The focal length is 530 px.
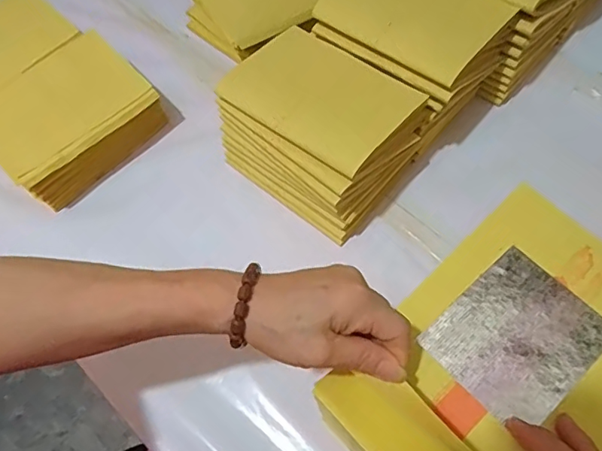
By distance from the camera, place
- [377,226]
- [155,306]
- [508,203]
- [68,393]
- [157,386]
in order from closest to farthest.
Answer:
[155,306], [508,203], [157,386], [377,226], [68,393]

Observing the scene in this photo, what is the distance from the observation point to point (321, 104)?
0.479m

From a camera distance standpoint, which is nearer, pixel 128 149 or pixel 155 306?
pixel 155 306

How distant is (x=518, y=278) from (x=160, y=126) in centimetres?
41.4

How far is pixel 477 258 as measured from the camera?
391 mm

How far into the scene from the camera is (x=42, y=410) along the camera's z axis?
1.377 metres

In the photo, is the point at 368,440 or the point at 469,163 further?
the point at 469,163

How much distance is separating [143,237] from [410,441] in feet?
1.217

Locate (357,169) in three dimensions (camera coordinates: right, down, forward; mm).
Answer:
(46, -46, 438)

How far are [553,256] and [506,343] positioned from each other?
77mm

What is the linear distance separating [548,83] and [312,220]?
32.4 centimetres

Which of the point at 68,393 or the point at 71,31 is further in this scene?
the point at 68,393

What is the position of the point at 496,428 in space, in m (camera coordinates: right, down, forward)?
(0.124, 0.129, 0.336)

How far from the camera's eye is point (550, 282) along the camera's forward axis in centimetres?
37.9

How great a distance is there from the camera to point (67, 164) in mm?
525

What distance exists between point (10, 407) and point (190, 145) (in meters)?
1.151

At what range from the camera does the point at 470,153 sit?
0.568 metres

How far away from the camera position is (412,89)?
474 mm

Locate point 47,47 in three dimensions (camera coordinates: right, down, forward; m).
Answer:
(-0.276, -0.193, 0.573)

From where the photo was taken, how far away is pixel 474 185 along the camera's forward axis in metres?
0.554

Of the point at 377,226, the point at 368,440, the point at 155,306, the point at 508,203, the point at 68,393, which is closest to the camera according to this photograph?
the point at 155,306

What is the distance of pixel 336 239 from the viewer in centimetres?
52.1

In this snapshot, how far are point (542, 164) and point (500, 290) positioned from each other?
0.235 meters
